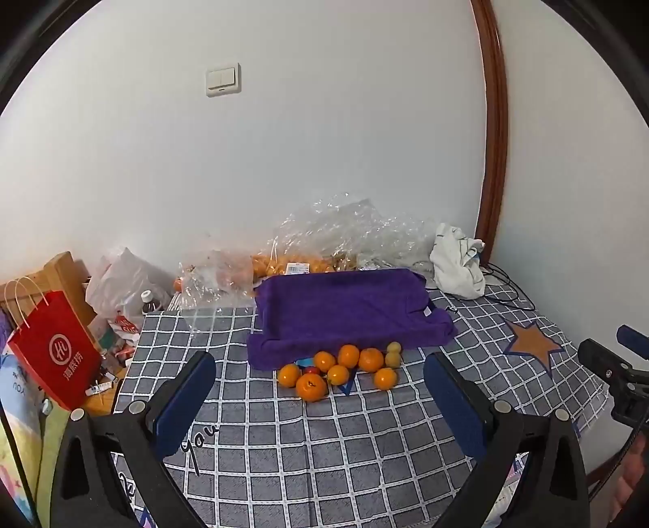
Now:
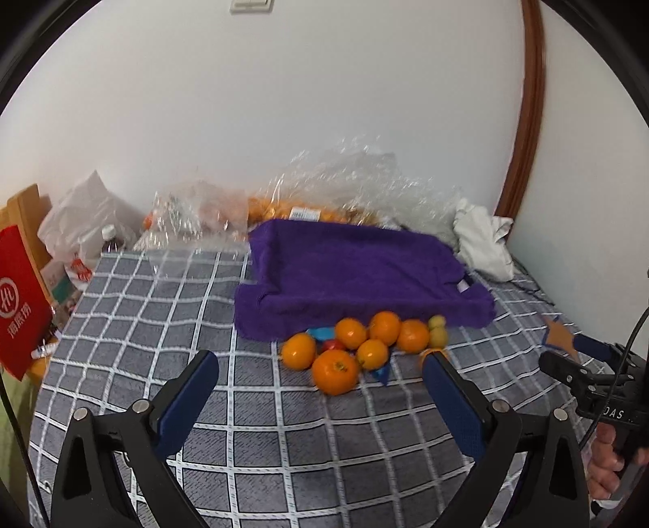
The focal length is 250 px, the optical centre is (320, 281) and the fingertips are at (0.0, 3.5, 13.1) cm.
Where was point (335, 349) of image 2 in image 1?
[312, 372]
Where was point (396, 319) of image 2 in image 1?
[356, 349]
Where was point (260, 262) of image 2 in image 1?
[263, 315]
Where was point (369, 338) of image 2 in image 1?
[336, 364]
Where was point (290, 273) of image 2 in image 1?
[286, 321]
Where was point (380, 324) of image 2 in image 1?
[343, 354]
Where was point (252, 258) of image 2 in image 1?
[258, 312]
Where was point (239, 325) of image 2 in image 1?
[251, 361]
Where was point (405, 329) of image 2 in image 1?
[363, 356]
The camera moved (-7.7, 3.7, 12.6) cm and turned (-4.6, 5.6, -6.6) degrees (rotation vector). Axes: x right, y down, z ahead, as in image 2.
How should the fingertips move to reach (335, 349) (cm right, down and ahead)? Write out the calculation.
In image 1: (312, 372)
Lens distortion: small
Corrected for the turn = (312, 372) rotated by (4.6, -5.6, 6.6) degrees = (279, 348)
Shift in x = 279 - 335 = -56 px
Pixels from centre = 279 - 320 = -41 px
Depth = (focal length · move right - pixels from centre · move ahead) / shift = (250 · (-7.7) - (-41) · 12.6) / (-56) = (-1925 - (-516.6)) / (-56) = -1408.4 / (-56) = 25.2 cm
Right of the camera = (x - centre x) · depth / focal length = (335 - 320) · 25.2 / 250 = 1.5 cm
Down from the camera = (y - centre y) · depth / focal length = (349 - 281) · 25.2 / 250 = 6.9 cm
Offset = (right, down, depth) - fingertips = (1.5, 6.9, 25.2) - (0.0, 3.5, 13.1) = (1.5, 3.4, 12.1) cm
Between the fingers? no
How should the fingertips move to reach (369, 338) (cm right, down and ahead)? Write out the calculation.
In image 1: (336, 364)
Lens distortion: small
Corrected for the turn = (336, 364) rotated by (4.6, -5.6, 6.6) degrees = (303, 342)
Shift in x = 303 - 369 = -66 px
Pixels from centre = 303 - 320 = -17 px
Depth = (focal length · move right - pixels from centre · move ahead) / shift = (250 · (-7.7) - (-17) · 12.6) / (-66) = (-1925 - (-214.2)) / (-66) = -1710.8 / (-66) = 25.9 cm
Right of the camera ≈ 5.3 cm
Down from the camera ≈ 6.1 cm
Offset = (right, down, depth) - fingertips = (5.3, 6.1, 25.9) - (0.0, 3.5, 13.1) = (5.3, 2.6, 12.8) cm
Between the fingers? no
